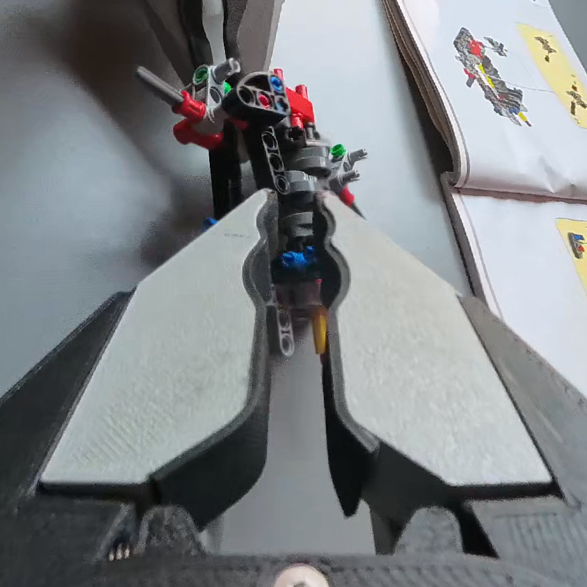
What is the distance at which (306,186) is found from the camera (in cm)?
15.3

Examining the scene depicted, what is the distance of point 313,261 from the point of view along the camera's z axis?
0.152m

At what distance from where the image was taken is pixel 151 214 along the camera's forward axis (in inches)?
7.73

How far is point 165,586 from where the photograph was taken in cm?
5.4

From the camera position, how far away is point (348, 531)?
19.2 cm

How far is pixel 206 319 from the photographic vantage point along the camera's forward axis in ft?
0.298

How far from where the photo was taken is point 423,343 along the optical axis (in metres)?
0.086
